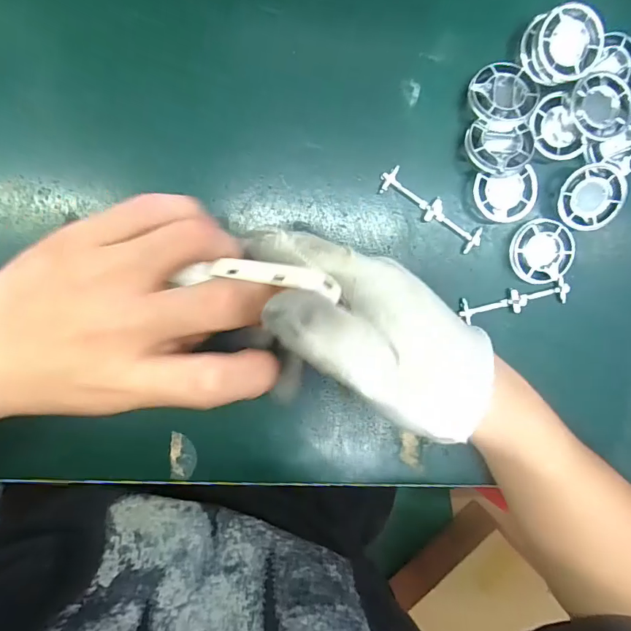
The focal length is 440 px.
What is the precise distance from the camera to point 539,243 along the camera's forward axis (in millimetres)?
272

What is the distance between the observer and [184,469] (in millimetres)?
279

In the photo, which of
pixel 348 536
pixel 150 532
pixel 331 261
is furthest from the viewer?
pixel 348 536

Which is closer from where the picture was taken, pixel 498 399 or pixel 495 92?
pixel 498 399

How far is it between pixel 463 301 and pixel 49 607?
323mm

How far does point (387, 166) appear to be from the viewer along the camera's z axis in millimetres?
262

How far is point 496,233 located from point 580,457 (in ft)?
0.445

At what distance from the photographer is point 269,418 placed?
290 millimetres

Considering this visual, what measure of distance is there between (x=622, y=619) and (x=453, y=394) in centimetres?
19.1

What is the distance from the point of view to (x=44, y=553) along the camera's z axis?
1.000ft

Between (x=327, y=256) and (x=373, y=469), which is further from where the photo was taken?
(x=373, y=469)

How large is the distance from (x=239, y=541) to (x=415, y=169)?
0.259 meters

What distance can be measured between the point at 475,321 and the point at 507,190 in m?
0.081

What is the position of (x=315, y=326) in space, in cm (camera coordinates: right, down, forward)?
(0.0, 0.4, 15.5)

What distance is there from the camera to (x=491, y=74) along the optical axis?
0.825ft

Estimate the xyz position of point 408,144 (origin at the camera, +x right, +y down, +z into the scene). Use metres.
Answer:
(0.055, -0.101, 0.262)

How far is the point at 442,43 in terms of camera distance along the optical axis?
10.16 inches

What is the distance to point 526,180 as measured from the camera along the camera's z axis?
26.2cm

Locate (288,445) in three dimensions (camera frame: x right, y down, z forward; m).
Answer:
(-0.018, 0.085, 0.291)

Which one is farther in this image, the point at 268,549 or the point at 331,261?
the point at 268,549

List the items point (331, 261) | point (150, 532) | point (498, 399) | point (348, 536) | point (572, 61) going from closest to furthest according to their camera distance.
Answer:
1. point (331, 261)
2. point (498, 399)
3. point (572, 61)
4. point (150, 532)
5. point (348, 536)

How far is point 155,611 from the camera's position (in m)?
0.279

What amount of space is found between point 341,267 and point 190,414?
5.79 inches
